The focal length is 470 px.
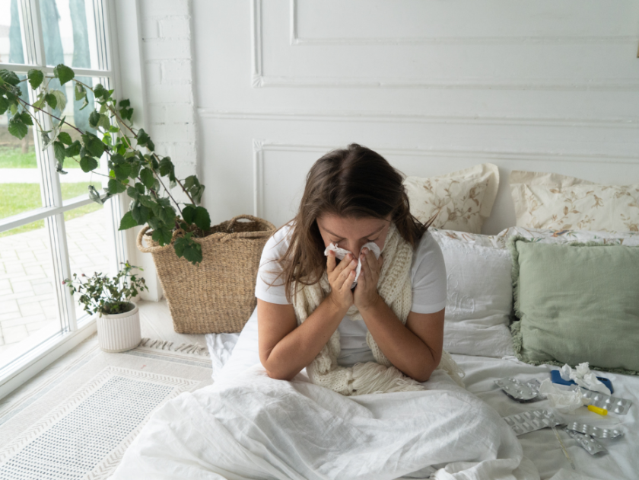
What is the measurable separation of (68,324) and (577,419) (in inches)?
77.7

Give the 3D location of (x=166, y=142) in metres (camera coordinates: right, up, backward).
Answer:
(-0.76, 0.49, -2.37)

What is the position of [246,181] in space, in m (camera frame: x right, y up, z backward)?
(-0.36, 0.29, -2.36)

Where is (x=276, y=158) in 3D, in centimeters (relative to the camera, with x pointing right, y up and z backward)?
(-21, 39, -229)

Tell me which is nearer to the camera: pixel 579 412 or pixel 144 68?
pixel 579 412

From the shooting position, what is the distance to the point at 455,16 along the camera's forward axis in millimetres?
1932

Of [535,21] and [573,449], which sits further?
[535,21]

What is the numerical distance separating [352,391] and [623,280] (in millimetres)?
940

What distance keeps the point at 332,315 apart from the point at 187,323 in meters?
1.26

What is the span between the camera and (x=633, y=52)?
1.79 meters

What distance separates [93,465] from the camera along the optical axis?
1.40 meters

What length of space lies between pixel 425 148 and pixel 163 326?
1480 mm

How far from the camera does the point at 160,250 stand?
2.03 m

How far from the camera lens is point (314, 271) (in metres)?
1.17

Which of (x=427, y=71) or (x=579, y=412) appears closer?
(x=579, y=412)

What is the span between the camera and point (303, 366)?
116 centimetres

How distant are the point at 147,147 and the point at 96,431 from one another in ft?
3.75

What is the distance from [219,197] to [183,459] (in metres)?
1.66

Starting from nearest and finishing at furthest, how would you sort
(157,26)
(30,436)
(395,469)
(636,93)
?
(395,469) < (30,436) < (636,93) < (157,26)

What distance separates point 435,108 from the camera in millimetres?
2041

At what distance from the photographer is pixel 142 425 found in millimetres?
1569

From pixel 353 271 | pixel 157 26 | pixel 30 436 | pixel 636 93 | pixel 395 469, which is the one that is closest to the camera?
pixel 395 469

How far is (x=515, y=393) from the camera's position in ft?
4.24
